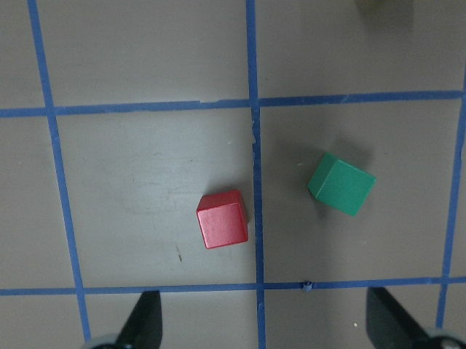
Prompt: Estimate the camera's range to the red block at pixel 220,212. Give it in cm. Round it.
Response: Looks like 37cm.

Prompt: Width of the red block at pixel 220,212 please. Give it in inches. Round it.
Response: The red block at pixel 220,212: about 2in.

